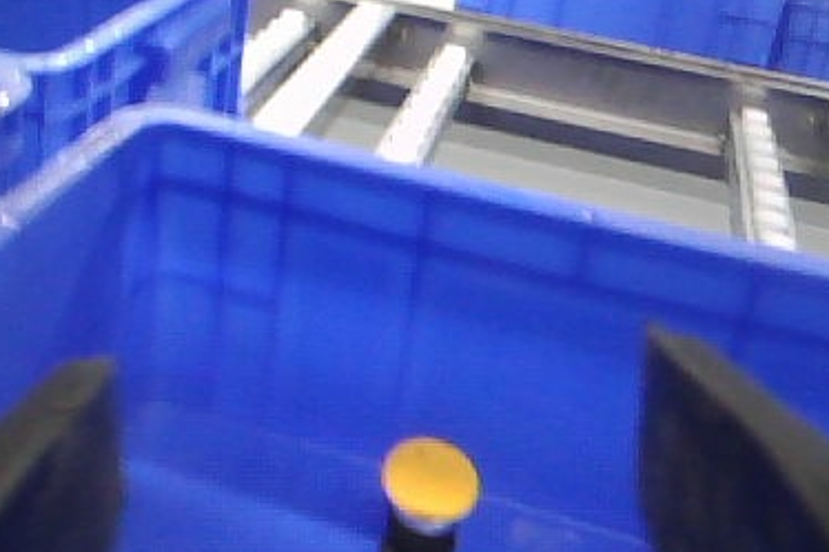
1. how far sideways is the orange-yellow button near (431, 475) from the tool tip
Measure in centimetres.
The left-right offset of the orange-yellow button near (431, 475) with respect to the end effector is 2.4 cm right.
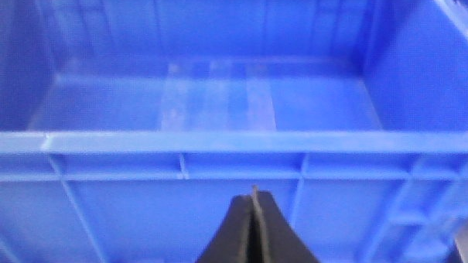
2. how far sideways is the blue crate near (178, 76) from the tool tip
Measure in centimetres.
The left-right offset of the blue crate near (178, 76) with respect to the end effector is 9.4 cm left.
